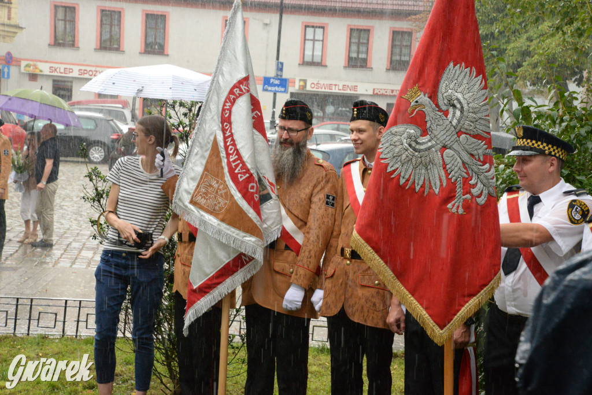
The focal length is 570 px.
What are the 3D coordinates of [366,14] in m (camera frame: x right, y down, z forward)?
(3.47, -9.07, 28.08)

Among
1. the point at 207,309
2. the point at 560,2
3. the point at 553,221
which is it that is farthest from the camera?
the point at 560,2

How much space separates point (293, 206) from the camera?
3492 mm

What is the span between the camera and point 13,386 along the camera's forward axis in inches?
163

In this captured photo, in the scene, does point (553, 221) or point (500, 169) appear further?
point (500, 169)

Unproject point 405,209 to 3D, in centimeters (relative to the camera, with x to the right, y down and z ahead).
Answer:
(56, 6, 290)

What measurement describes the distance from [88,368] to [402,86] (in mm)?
3327

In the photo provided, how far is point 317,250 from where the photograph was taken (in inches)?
131

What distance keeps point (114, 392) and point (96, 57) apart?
26936 millimetres

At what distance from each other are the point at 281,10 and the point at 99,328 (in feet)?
57.0

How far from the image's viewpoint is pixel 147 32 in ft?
92.7

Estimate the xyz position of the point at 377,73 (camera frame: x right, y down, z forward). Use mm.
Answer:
(4215, -6375, 29250)

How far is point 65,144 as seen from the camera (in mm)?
18781

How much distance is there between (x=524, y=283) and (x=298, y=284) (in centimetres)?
122

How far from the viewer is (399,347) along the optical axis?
18.0ft

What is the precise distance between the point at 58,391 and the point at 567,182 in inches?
152

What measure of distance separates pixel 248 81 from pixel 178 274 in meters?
1.31

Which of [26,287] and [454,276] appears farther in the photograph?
[26,287]

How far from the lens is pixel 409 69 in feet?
9.62

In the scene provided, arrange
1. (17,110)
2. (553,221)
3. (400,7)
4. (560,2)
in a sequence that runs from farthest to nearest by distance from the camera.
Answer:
(400,7), (17,110), (560,2), (553,221)

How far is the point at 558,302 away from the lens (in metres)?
0.91

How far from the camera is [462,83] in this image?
9.30 feet

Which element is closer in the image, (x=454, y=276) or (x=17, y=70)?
(x=454, y=276)
